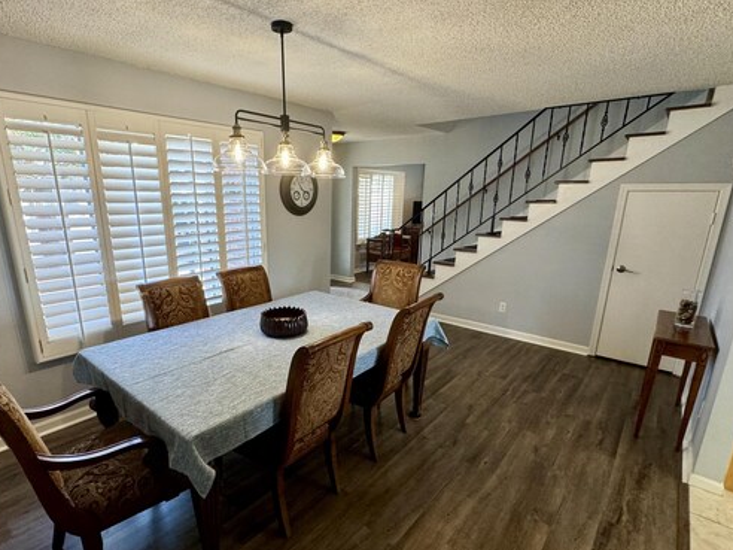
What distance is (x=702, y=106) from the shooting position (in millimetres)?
3536

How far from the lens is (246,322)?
257 centimetres

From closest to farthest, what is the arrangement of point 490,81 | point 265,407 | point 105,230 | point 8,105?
1. point 265,407
2. point 8,105
3. point 105,230
4. point 490,81

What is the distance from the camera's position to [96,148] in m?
2.44

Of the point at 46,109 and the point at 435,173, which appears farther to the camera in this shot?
the point at 435,173

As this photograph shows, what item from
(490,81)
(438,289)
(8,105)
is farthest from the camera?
(438,289)

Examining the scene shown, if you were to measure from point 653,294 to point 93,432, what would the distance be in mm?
4890

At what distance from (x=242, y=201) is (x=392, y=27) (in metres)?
1.95

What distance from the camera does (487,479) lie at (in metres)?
2.26

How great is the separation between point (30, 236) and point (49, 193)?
0.29 m

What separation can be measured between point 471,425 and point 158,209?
2.84 meters

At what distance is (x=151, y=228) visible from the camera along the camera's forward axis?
2787mm

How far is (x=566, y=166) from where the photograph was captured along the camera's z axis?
4644 mm

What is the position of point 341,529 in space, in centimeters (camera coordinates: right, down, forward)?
(-13, 127, 182)

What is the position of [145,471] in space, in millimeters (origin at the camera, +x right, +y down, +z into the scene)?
(-919, 815, 1457)

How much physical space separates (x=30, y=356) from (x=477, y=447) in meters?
3.01

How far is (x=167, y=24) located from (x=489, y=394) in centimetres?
337

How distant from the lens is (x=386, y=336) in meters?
2.40

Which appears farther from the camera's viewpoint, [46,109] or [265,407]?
[46,109]

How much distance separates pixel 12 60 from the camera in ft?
6.95

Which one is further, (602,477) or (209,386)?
(602,477)

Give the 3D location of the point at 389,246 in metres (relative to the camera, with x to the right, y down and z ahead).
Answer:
(0.40, -0.52, 7.61)

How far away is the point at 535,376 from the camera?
12.0 ft
